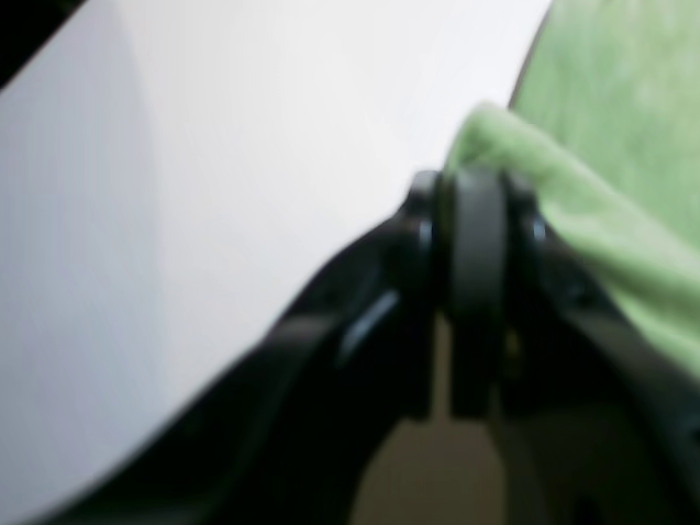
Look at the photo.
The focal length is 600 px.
(1) Is it the spot at pixel (629, 388) or the spot at pixel (158, 175) that's farther from the camera? Tell me briefly.
Solution: Looks like the spot at pixel (158, 175).
(2) For the spot at pixel (558, 433) and the spot at pixel (178, 221), which is farther from the camera? Tell me briefly.
Solution: The farther one is the spot at pixel (178, 221).
(3) At what distance from the camera does the spot at pixel (390, 59) appear, in millimetres? Roughly is fine. Tell me briefly.
Solution: About 262 millimeters from the camera.
(4) Check: the spot at pixel (206, 90) nearer than 100 millimeters to camera?
Solution: No.
(5) Compute the depth of the spot at pixel (70, 66) in camera coordinates. Give it in millimetres. Roughly is fine. Tell me briefly.
Solution: About 270 millimeters from the camera.
